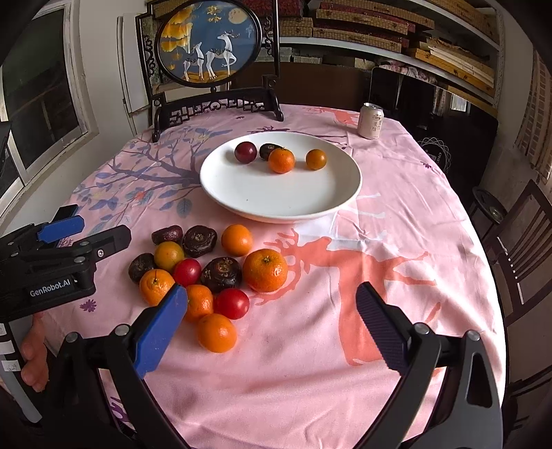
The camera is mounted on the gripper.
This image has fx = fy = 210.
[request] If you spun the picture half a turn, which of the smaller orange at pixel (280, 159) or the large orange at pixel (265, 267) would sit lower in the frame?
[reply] the smaller orange
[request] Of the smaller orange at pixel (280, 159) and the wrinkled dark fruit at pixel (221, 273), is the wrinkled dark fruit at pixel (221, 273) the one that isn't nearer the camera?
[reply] no
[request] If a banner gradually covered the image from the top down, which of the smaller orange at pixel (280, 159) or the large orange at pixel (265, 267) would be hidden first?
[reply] the smaller orange
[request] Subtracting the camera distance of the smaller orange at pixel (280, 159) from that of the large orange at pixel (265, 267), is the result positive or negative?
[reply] negative
